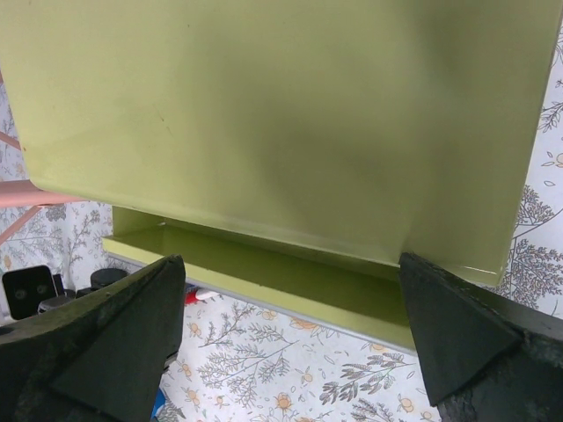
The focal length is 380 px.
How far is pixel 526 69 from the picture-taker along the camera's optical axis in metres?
0.107

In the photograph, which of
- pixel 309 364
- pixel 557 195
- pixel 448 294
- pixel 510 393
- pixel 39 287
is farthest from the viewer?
pixel 309 364

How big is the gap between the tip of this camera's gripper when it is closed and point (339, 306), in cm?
3.7

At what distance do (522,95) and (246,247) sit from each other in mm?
169

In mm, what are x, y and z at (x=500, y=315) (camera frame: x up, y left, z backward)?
(-23, -49, -82)

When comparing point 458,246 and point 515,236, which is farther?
point 515,236

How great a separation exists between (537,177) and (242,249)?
0.722 feet

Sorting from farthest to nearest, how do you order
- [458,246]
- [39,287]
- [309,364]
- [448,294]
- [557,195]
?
[309,364] > [39,287] > [557,195] > [458,246] > [448,294]

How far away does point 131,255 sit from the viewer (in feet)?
0.824

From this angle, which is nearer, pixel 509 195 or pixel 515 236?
pixel 509 195

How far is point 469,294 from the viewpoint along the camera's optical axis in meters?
0.097

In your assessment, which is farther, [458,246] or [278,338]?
[278,338]

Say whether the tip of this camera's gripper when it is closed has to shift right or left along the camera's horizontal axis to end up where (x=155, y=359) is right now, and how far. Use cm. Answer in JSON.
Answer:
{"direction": "left", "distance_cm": 4.4}

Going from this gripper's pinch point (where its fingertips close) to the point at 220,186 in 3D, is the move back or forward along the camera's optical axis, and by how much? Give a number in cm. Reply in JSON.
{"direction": "forward", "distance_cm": 2.7}

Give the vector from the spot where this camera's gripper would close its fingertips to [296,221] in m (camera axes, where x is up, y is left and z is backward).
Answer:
(0.015, -0.002, -0.011)

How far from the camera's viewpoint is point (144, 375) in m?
0.112

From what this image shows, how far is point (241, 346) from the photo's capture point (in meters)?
0.427

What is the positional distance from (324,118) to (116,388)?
0.107m

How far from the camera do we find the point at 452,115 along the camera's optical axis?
0.120 m

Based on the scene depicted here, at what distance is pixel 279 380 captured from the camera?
0.410 m

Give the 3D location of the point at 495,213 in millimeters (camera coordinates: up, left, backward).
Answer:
(-1, -70, -122)

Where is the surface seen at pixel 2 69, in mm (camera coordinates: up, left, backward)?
(83, 162, -224)

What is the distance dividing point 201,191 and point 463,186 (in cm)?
11.4

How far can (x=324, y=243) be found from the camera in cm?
15.7

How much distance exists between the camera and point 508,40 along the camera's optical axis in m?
0.107

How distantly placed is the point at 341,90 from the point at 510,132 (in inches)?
2.22

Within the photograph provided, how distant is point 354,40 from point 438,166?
0.051 metres
